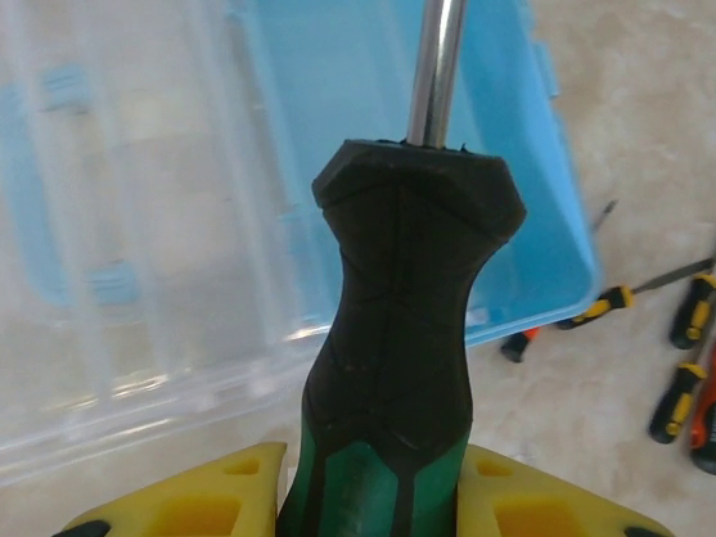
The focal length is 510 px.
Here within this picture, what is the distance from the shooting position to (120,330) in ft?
0.90

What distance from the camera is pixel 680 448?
353 mm

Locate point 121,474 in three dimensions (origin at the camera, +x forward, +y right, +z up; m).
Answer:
(0.264, -0.126, -0.110)

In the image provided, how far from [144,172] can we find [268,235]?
77 mm

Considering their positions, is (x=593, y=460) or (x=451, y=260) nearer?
(x=451, y=260)

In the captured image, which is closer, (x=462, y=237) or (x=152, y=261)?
(x=462, y=237)

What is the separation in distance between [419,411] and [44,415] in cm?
26.6

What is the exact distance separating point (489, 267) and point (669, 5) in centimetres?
27.8

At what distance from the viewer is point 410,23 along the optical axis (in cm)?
34.4

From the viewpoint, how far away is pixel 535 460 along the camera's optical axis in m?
0.32

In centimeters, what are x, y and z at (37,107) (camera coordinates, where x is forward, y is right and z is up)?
(27.9, -17.6, 8.9)

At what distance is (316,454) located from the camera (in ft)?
0.22

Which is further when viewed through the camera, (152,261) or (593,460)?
(593,460)

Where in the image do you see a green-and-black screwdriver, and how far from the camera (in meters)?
(402,335), 0.063 meters

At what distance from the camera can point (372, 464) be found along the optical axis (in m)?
0.06

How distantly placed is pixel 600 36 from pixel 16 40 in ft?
1.28

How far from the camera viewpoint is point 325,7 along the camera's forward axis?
33.1 cm

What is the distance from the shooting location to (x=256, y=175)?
0.30m
